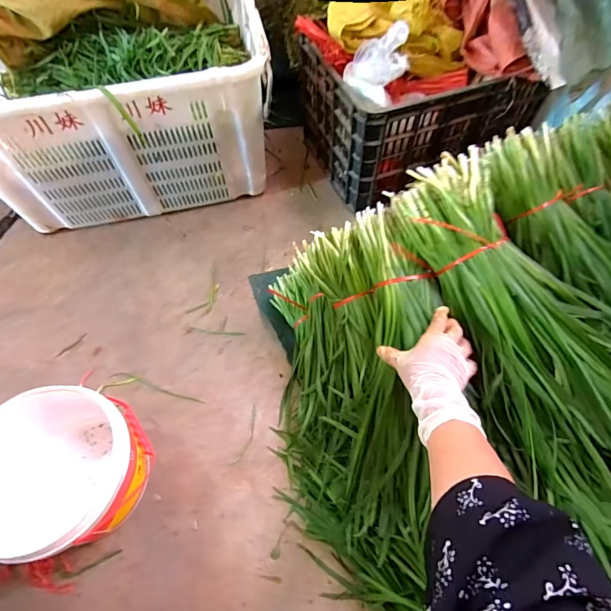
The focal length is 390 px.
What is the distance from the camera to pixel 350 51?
2.699 feet

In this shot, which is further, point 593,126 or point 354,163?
point 354,163

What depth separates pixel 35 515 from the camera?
629 millimetres

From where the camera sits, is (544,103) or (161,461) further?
(544,103)

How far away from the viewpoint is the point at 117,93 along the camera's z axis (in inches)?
28.86

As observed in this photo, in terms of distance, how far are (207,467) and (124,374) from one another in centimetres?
27.3

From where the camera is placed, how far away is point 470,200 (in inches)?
21.00

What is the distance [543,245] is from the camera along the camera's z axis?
0.61 metres

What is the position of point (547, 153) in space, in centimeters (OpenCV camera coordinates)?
(38.2, -24.1, 62.3)

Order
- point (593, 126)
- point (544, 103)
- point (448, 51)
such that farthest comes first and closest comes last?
point (544, 103), point (448, 51), point (593, 126)

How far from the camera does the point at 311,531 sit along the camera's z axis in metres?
0.68

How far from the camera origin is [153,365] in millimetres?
851

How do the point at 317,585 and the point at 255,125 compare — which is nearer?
the point at 317,585

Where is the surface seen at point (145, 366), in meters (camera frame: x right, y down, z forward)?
(-0.345, 0.131, 0.849)

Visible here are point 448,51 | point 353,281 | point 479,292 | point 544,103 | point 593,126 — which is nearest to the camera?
point 479,292

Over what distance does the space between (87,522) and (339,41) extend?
94.9 cm

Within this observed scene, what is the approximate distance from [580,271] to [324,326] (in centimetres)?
40.6

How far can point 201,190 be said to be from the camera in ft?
3.35

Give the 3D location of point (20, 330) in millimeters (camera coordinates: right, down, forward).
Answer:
(-645, 57, 893)

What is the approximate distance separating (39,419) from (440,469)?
68.1cm

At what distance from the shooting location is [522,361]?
0.50 metres

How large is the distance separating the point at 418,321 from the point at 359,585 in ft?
1.46

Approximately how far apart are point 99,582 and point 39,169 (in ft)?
2.67
